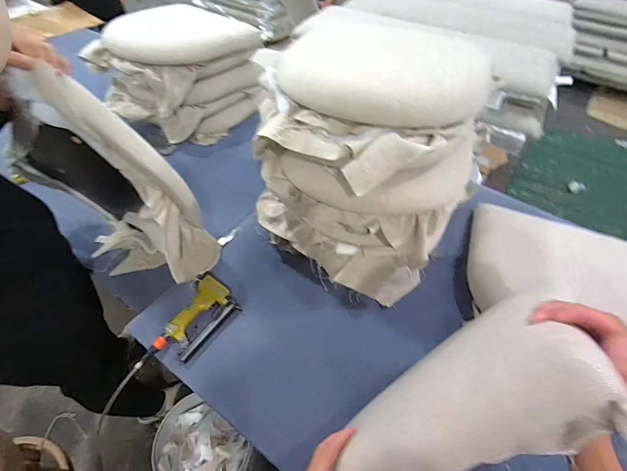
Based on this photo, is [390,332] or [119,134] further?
[390,332]

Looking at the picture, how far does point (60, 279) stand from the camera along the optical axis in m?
0.926

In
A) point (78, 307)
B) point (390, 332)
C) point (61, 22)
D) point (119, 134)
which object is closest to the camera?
point (119, 134)

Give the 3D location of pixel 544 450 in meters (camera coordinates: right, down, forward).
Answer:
(0.202, 0.187, 0.283)

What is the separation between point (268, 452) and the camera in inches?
26.95

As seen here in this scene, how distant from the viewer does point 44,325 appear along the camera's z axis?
89.4cm

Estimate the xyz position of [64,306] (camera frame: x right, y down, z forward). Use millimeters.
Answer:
(-725, 205, 943)

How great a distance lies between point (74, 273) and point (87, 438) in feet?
2.739

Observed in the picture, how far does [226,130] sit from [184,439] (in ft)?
3.757

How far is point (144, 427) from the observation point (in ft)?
4.377

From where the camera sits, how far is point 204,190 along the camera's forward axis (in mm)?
1167

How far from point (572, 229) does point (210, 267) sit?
1006 mm

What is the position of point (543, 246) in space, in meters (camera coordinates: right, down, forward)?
(0.624, 0.029, 0.879)

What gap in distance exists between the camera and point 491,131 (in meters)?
1.468

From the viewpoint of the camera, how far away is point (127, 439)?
1298 mm

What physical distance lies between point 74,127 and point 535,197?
2543mm

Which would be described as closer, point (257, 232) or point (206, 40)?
point (257, 232)

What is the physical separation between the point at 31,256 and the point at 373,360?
908mm

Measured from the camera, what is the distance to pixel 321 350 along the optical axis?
0.804 metres

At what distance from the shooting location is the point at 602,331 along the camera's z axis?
0.285 meters

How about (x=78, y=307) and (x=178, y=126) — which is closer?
(x=78, y=307)

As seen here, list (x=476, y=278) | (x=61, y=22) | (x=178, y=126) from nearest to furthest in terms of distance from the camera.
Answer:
(x=476, y=278)
(x=178, y=126)
(x=61, y=22)

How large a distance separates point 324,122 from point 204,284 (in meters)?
0.508
